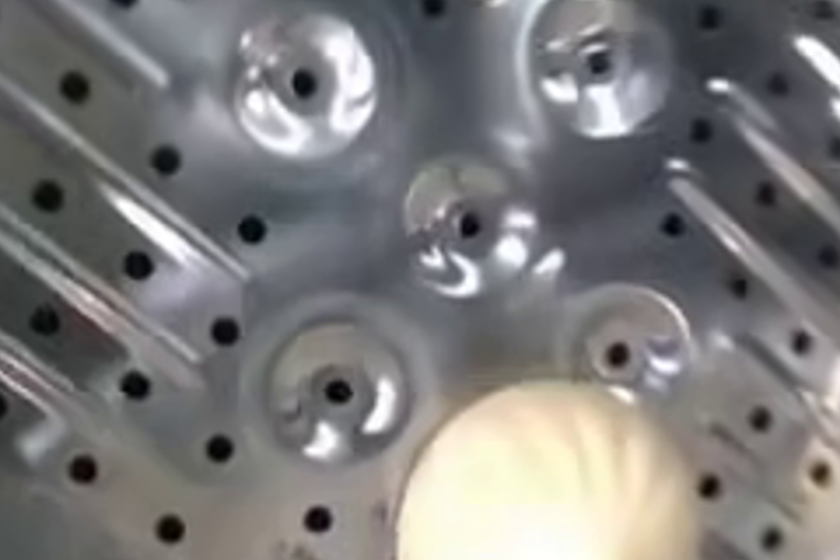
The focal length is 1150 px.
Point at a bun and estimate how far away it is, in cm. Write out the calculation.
Location: (533, 544)
Opposite edges: (397, 544), (698, 544)
Size in the image = 698 - 397 = 301 px
Physical size ~ 7.3 cm
Depth = focal length * physical size / size in the image = 1150 * 7.3 / 301 = 27.9 cm
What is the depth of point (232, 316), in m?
0.280
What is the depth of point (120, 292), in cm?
27.2
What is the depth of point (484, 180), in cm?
29.1
